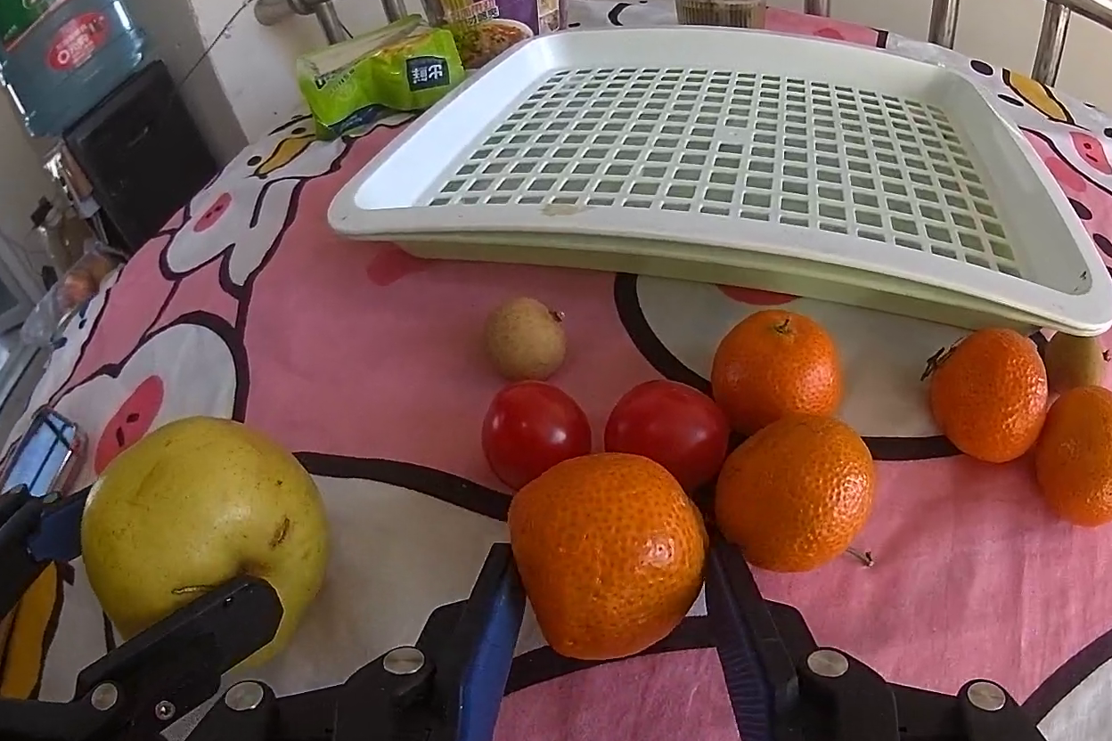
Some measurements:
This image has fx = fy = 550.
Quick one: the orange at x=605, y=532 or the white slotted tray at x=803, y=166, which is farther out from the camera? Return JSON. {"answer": "white slotted tray"}
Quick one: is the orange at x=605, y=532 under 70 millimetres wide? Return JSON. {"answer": true}
